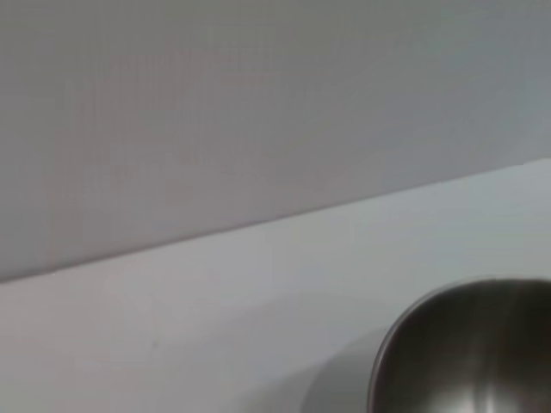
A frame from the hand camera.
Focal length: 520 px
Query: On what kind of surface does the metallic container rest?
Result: On a white, flat surface.
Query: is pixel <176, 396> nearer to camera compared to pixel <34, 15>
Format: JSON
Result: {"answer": false}
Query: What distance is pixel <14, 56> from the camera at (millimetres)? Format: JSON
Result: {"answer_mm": 267}
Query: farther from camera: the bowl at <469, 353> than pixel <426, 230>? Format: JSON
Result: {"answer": false}
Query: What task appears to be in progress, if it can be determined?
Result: The task cannot be determined from this view.
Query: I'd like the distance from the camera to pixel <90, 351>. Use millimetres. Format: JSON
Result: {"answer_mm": 349}
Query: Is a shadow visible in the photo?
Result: Yes, a shadow is visible.
